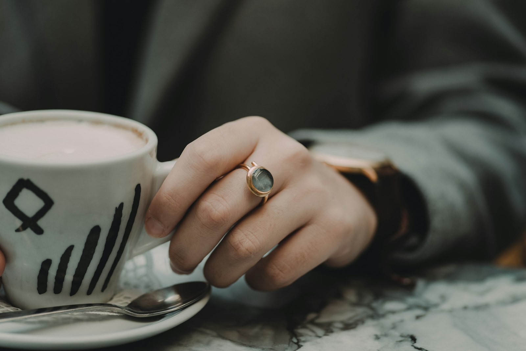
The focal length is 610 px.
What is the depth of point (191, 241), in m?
0.277
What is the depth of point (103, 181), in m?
0.249
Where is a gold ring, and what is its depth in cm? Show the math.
Location: (259, 180)
Edge pixels: (244, 163), (268, 198)
Apparent size = sqrt((268 - 244)^2 + (198 - 163)^2) = 42 px
Actual size: about 1.9 cm
Depth = focal length * actual size / apparent size = 610 * 1.9 / 42 = 27.6 cm
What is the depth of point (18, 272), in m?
0.265
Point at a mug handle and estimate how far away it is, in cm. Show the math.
Location: (143, 236)
Edge pixels: (143, 252), (165, 162)
Apparent size = sqrt((165 - 143)^2 + (252 - 162)^2) = 93 px
Actual size: about 4.4 cm
Depth = focal length * actual size / apparent size = 610 * 4.4 / 93 = 28.9 cm
